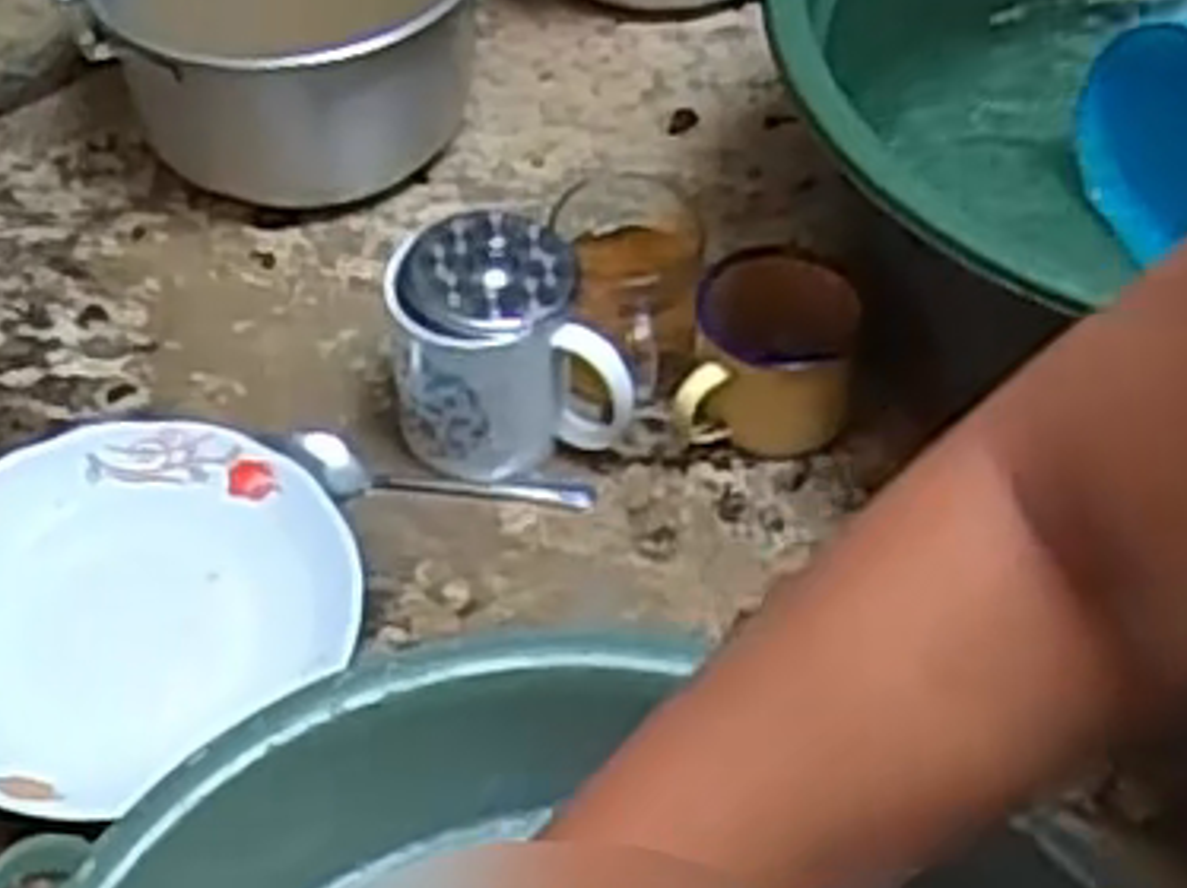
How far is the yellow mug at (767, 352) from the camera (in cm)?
82.3
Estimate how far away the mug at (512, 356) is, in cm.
81.9
